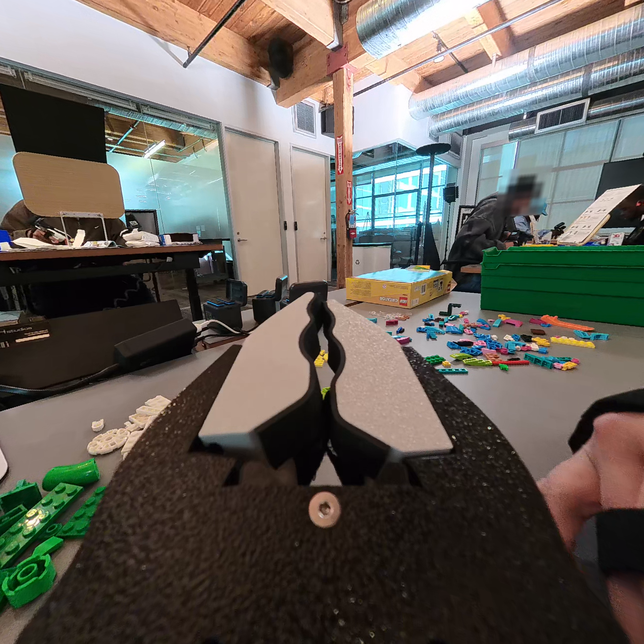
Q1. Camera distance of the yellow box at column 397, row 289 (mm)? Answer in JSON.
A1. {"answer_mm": 637}

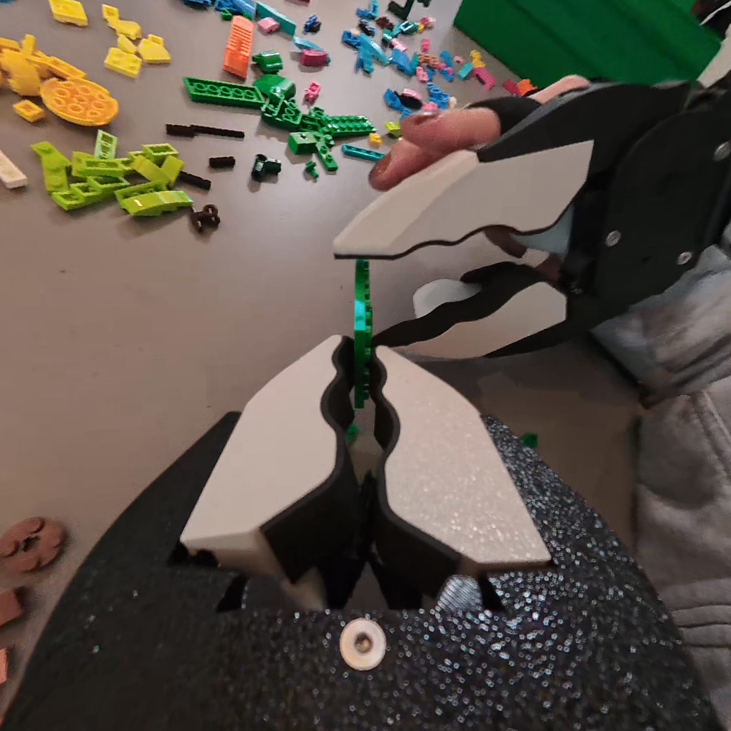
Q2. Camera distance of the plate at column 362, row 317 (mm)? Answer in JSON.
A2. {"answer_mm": 124}

